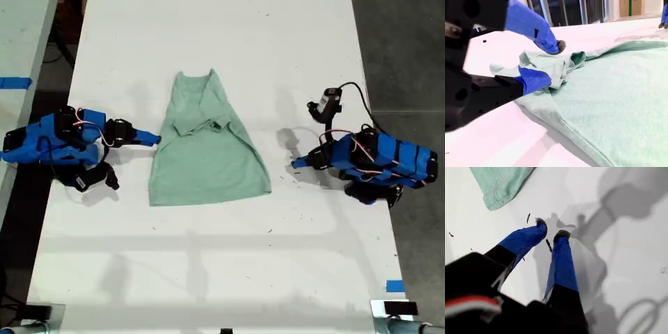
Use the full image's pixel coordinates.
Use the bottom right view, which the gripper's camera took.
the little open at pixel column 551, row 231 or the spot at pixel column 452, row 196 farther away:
the spot at pixel column 452, row 196
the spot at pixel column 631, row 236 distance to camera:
16.5 cm
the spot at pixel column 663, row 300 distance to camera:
16.5 cm
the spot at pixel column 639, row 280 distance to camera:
17.1 cm
